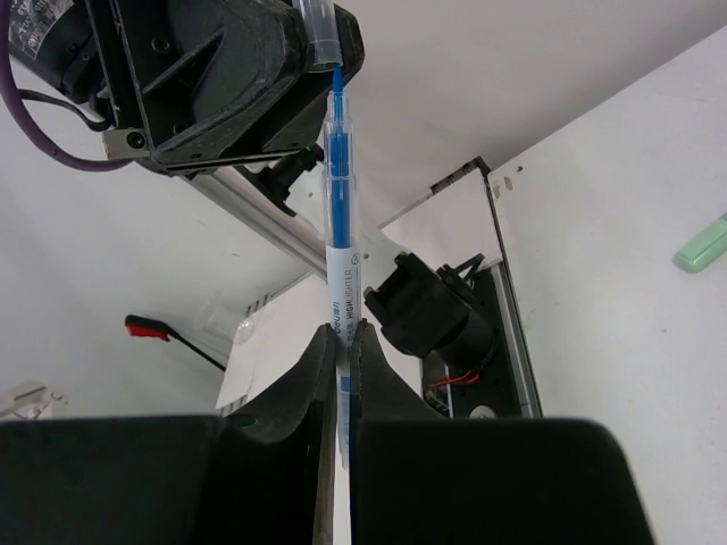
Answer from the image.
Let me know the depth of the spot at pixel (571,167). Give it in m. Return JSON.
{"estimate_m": 0.540}
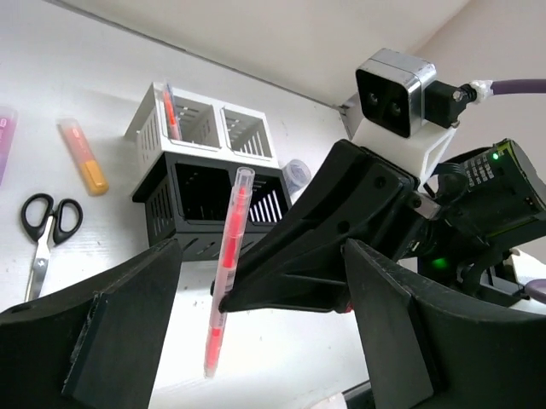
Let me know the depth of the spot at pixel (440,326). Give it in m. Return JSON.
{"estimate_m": 0.064}
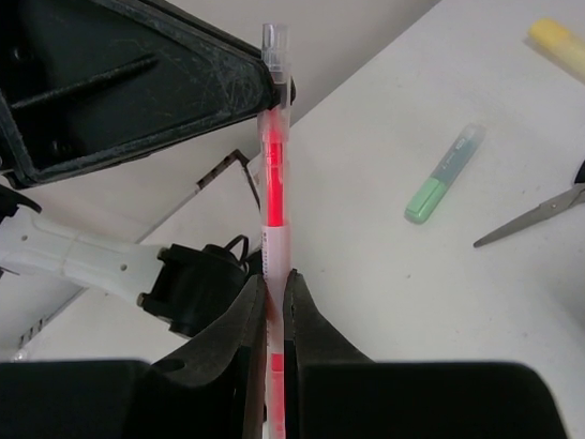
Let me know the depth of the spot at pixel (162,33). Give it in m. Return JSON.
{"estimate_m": 0.123}
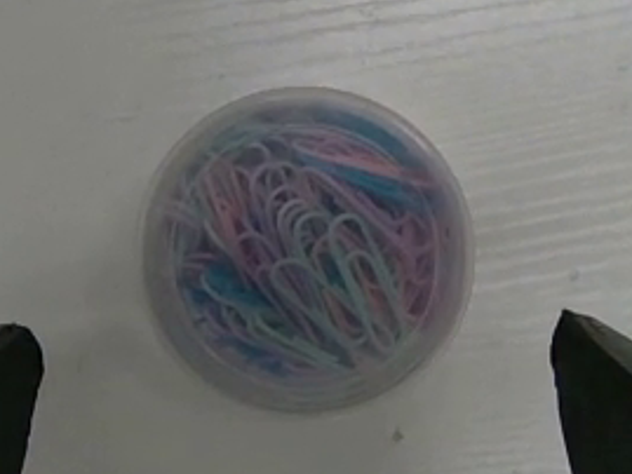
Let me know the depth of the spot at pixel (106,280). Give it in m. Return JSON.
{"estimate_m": 0.215}
